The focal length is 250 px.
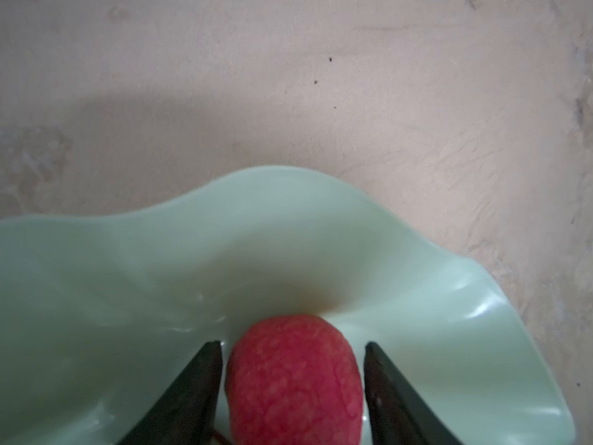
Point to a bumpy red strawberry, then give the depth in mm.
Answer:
(294, 385), 73 mm

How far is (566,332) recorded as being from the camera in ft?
0.635

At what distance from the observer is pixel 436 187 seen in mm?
160

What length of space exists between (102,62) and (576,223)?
12.85 inches

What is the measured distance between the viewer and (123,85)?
110 mm

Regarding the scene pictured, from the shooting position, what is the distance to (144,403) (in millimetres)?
101

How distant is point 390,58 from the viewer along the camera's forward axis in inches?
5.97

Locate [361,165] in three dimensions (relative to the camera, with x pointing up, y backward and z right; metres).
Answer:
(0.031, -0.143, 0.037)

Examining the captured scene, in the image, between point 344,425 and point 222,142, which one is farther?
point 222,142

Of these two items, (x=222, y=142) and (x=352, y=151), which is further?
(x=352, y=151)

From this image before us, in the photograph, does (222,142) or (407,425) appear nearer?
(407,425)

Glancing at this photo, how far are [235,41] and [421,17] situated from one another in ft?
0.404

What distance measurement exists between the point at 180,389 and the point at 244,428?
0.068ft

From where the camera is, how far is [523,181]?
18.4cm

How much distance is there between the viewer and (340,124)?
14.0 centimetres

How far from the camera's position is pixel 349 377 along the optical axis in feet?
0.261

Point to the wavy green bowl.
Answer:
(103, 288)

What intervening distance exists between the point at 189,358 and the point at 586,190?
0.304m

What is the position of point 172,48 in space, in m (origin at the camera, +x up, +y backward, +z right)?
(0.078, -0.116, -0.059)
